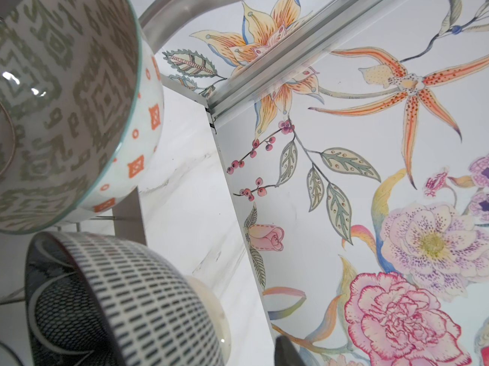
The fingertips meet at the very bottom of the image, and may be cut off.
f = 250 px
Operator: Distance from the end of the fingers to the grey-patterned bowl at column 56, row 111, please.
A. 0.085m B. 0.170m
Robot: B.
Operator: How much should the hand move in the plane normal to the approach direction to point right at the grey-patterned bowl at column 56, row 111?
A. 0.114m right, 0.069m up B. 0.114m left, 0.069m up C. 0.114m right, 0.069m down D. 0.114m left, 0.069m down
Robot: B.
